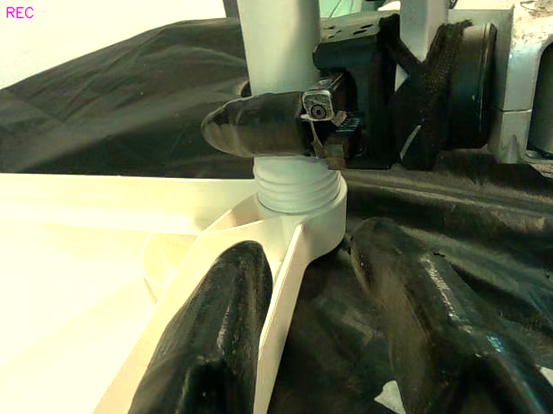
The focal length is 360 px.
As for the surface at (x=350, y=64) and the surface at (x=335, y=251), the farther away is the surface at (x=335, y=251).
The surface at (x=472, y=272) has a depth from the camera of 6.9 in.
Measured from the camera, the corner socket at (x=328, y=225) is 7.3 in away.
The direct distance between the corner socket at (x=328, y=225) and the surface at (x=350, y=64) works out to 3.3 in.
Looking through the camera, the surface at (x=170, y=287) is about 5.8 in away.
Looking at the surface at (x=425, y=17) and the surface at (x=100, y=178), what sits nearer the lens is the surface at (x=425, y=17).
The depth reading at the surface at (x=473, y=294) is 2.5 in.
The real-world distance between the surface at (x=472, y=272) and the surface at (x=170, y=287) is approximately 5.7 in.
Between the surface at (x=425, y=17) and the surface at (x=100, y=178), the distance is 7.9 in.
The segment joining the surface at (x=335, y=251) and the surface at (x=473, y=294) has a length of 5.2 in.
